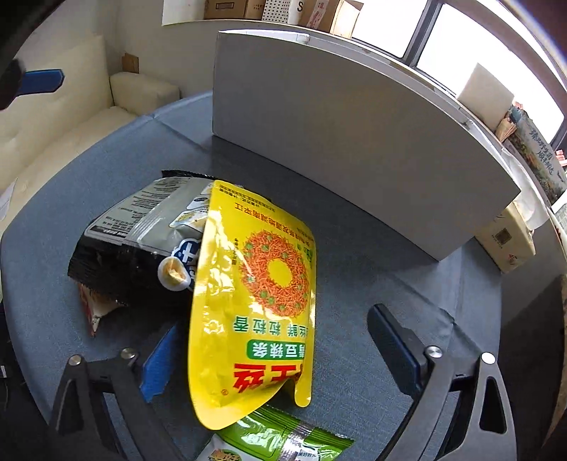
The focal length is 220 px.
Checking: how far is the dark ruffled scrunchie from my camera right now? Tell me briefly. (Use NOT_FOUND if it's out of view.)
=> NOT_FOUND
